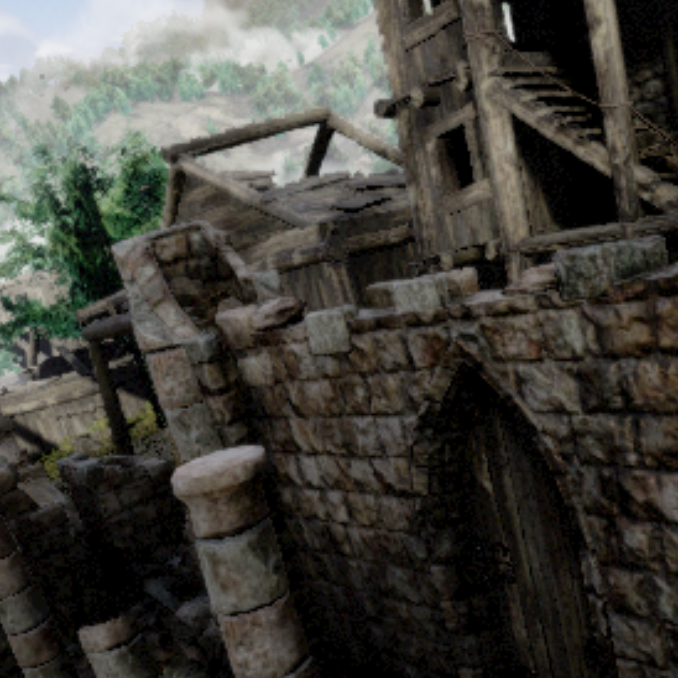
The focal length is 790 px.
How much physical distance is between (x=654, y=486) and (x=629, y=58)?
415 inches

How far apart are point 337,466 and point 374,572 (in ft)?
4.14

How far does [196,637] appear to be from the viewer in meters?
11.7

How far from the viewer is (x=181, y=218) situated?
77.0ft

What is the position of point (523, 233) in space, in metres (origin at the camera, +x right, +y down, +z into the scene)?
(3.16, -1.73, 13.56)

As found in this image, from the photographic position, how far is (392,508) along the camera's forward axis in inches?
314

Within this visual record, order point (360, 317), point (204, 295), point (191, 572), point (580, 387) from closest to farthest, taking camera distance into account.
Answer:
1. point (580, 387)
2. point (360, 317)
3. point (204, 295)
4. point (191, 572)

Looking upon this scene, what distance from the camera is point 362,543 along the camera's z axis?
8.59 metres

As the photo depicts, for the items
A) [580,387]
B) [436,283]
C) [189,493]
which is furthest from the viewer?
[436,283]

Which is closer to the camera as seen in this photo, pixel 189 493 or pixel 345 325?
pixel 189 493

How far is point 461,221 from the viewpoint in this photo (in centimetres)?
1475

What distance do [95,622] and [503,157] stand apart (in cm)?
1032

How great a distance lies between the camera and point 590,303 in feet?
18.2

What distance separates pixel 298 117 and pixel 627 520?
20013 mm

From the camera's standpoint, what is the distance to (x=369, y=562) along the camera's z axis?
8.58 meters

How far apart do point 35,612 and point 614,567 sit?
8217 millimetres

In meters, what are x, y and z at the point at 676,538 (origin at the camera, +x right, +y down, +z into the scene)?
(2.43, 1.42, 5.26)

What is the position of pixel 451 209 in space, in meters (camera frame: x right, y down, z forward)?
(2.10, -2.26, 14.76)

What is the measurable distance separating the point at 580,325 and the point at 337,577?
496cm

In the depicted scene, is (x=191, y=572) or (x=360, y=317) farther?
(x=191, y=572)

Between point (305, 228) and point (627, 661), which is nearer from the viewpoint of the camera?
point (627, 661)

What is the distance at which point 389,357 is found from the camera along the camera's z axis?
746cm

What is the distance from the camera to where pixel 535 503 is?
6740mm
